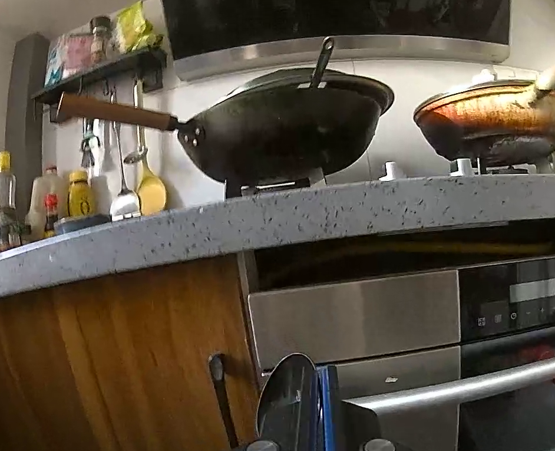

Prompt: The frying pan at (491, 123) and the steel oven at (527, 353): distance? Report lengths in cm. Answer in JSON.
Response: {"result_cm": 37.2}

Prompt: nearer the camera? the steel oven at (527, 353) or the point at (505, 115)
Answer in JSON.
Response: {"result": "steel oven at (527, 353)"}

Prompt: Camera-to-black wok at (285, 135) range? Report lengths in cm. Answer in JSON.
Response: {"result_cm": 51.1}

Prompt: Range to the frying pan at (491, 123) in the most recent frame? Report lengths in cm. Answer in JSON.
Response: {"result_cm": 50.0}

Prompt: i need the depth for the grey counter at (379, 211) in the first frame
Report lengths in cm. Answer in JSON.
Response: {"result_cm": 29.0}

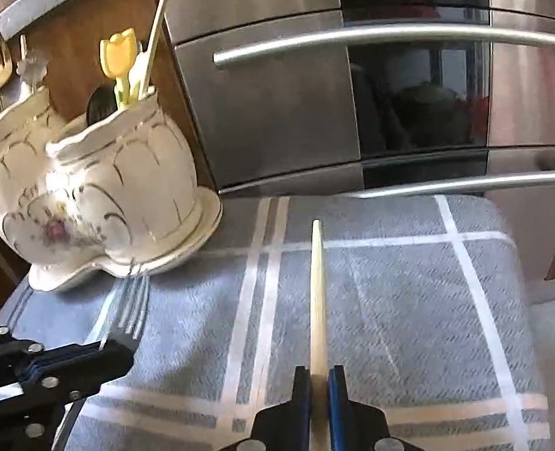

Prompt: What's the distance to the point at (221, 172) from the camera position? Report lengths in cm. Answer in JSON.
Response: {"result_cm": 50.2}

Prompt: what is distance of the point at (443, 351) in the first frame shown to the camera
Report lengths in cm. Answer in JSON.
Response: {"result_cm": 31.3}

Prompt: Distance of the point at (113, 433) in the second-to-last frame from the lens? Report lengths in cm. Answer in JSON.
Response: {"result_cm": 34.0}

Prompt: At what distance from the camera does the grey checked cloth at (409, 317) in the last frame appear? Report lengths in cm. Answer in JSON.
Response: {"result_cm": 17.5}

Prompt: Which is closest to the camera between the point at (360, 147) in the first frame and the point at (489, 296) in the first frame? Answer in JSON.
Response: {"result": "point at (489, 296) in the first frame"}

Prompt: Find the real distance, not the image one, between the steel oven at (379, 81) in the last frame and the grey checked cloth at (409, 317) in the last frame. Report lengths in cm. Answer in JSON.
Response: {"result_cm": 34.7}

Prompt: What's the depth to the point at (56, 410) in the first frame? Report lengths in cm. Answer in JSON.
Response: {"result_cm": 34.6}

